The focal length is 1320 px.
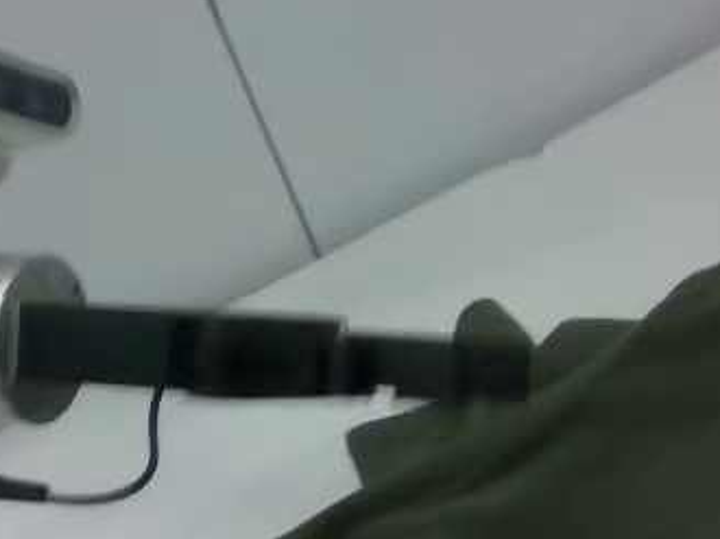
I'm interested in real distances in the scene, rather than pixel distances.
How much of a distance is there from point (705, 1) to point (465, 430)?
52.6 centimetres

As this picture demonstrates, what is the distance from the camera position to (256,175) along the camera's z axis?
0.860 meters

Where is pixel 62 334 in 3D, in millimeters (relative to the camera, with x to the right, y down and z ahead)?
(-91, 20, 397)

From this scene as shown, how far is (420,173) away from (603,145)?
0.404 feet

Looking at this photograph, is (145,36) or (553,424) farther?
(145,36)

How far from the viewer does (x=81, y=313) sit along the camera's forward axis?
0.397 metres

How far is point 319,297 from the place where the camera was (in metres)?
0.805

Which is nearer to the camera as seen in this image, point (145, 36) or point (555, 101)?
point (145, 36)

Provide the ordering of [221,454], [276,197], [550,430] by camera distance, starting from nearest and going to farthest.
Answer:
[550,430], [221,454], [276,197]

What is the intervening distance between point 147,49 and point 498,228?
24.2 centimetres

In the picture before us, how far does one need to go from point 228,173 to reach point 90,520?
0.942ft

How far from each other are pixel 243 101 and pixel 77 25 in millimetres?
118

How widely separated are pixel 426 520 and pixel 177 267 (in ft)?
1.262

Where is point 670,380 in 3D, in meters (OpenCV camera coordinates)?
(0.121, 0.044, 0.534)

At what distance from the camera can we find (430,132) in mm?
904

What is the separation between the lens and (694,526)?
17.79 inches

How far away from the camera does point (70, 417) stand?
0.781 metres

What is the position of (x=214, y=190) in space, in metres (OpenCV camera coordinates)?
(-0.094, -0.051, 0.850)

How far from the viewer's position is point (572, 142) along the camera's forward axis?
0.889 metres

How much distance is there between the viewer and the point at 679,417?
20.06 inches

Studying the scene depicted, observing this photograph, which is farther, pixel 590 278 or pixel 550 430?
pixel 590 278

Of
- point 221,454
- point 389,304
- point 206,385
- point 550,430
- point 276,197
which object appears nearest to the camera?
point 206,385

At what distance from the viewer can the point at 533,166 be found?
0.875 meters
